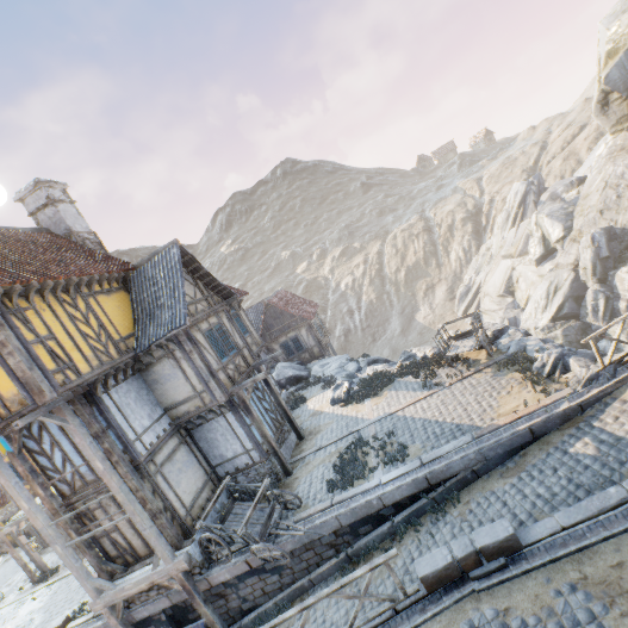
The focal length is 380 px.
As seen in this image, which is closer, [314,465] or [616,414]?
[616,414]

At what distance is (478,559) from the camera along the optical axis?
703cm

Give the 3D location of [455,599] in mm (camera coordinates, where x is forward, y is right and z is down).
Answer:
(6811, 2638, 5294)

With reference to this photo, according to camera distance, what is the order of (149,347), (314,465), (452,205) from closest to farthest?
(149,347), (314,465), (452,205)

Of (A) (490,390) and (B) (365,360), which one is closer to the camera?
(A) (490,390)

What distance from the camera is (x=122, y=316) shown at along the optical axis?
14.0 meters

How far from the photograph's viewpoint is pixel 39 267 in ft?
38.6

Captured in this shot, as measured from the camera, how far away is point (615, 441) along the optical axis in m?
8.50

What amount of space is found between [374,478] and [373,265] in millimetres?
56624

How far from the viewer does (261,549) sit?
11.0 metres

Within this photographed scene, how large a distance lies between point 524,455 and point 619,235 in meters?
26.1

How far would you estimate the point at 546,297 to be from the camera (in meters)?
31.3

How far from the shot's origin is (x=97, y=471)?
12214mm

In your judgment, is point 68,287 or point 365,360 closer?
point 68,287

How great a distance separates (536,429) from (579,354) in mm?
3320

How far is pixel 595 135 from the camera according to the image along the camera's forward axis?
152ft

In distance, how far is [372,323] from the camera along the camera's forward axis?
5474 centimetres

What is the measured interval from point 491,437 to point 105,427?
37.5 ft

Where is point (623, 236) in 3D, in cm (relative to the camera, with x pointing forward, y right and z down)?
(2693, 2276, -565)

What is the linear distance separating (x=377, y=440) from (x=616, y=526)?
7947mm

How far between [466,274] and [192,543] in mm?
46821

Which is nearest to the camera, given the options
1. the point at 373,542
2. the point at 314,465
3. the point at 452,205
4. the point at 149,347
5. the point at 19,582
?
the point at 373,542

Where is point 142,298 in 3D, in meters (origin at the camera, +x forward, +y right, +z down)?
(14.61, -6.36, -0.56)
